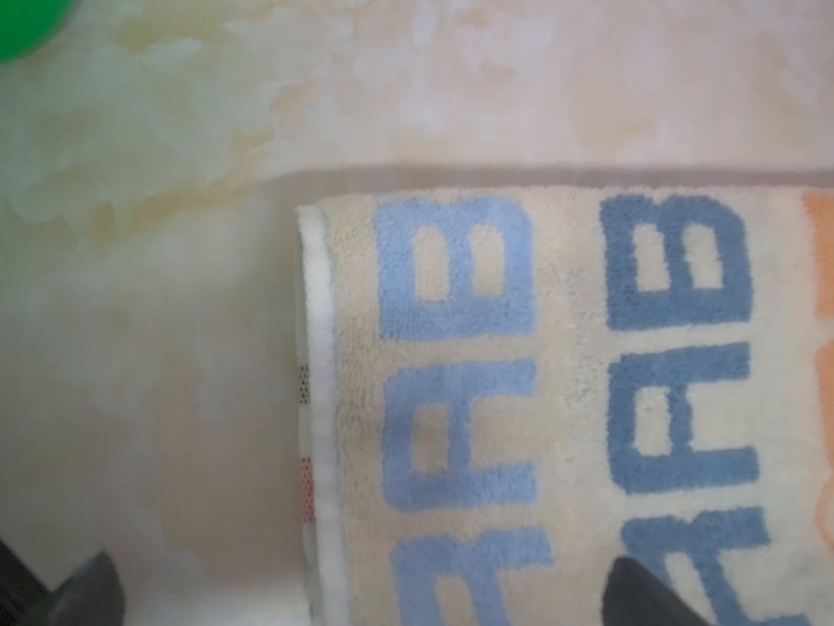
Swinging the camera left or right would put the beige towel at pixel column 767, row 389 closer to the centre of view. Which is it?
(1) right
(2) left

1

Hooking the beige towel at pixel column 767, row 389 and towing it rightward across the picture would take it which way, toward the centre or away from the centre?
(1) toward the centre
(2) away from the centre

2

